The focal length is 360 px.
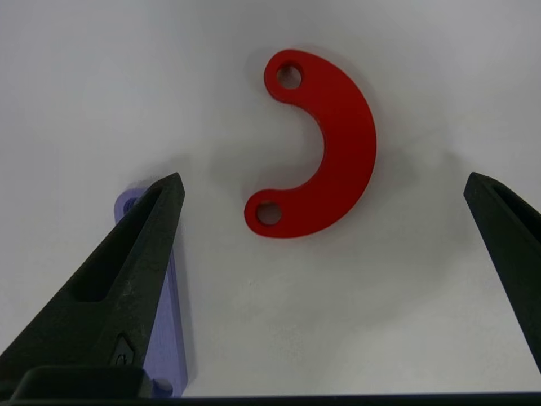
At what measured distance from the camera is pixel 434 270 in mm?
140

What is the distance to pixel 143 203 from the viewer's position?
4.13 inches

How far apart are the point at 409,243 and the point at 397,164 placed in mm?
32

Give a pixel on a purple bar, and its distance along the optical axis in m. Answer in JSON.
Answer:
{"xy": [168, 316], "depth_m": 0.144}

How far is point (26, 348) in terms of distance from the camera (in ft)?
0.218

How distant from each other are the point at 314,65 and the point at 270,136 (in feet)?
0.101

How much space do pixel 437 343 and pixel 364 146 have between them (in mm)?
85

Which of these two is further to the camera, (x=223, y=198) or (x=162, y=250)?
(x=223, y=198)

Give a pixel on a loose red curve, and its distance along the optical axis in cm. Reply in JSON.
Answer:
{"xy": [337, 140], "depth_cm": 13.2}

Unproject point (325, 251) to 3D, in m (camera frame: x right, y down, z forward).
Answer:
(0.022, 0.019, 0.143)

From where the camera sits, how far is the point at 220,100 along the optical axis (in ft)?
0.465

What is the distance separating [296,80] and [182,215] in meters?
0.068

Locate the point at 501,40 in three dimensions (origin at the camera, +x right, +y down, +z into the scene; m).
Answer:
(0.088, -0.062, 0.130)

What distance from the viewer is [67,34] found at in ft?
0.476

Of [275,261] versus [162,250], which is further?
[275,261]

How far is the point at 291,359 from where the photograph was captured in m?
0.148

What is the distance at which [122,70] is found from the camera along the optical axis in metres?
0.144

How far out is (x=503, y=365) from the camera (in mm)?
140
